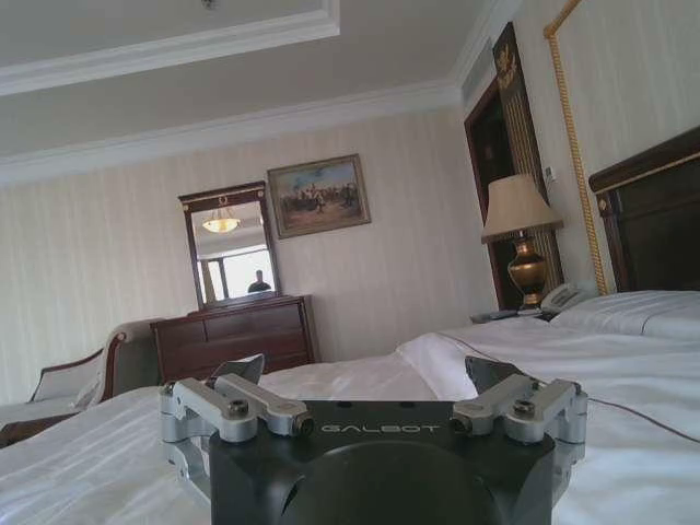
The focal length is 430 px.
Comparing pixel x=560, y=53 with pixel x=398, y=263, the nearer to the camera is pixel x=560, y=53.
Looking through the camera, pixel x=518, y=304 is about 3.31 m away.
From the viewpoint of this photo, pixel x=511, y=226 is 2.17 m away.
